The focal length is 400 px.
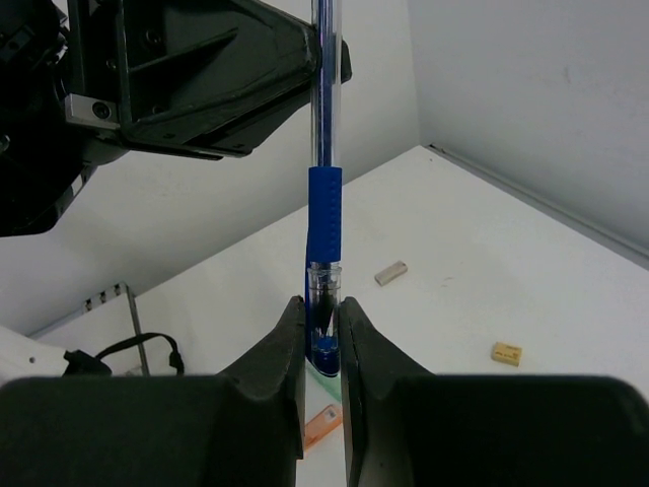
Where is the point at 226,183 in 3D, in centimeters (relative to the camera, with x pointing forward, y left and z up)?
(84.1, 22.2, 13.7)

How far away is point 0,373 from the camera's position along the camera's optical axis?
0.403 meters

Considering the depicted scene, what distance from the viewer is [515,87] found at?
698 mm

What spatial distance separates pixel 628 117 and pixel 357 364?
65.8cm

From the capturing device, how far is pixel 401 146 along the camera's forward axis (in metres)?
1.022

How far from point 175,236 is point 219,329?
0.918 ft

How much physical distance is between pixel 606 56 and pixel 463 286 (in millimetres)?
374

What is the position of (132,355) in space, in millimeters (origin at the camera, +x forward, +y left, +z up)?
(648, 327, -175)

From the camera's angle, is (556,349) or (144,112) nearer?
(144,112)

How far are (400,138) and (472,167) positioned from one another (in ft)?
0.716

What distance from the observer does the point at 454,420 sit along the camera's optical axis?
3.2cm

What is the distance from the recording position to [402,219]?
0.756 m

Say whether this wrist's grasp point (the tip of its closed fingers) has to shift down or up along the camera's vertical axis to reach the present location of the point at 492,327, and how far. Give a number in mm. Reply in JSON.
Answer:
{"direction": "down", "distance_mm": 88}

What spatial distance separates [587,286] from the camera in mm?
565

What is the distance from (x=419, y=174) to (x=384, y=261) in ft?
0.843

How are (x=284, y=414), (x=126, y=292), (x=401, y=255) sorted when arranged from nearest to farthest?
(x=284, y=414) → (x=401, y=255) → (x=126, y=292)

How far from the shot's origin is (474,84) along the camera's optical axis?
780 millimetres

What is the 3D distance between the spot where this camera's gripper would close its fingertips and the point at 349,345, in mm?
50

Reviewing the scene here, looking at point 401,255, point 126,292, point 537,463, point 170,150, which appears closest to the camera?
point 537,463

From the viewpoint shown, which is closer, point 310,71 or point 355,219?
point 310,71

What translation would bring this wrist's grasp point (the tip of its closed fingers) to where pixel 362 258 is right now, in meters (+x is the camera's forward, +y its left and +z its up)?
(0.559, -0.057, 0.004)

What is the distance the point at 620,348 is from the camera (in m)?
0.494

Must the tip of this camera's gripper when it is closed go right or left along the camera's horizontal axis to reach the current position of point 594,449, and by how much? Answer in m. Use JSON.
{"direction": "right", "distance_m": 0.023}

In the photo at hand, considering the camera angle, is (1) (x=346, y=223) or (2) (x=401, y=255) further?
(1) (x=346, y=223)

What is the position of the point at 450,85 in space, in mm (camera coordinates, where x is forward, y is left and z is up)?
(840, -252, 344)

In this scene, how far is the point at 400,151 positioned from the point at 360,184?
22.4cm

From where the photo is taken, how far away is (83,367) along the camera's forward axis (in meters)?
0.472
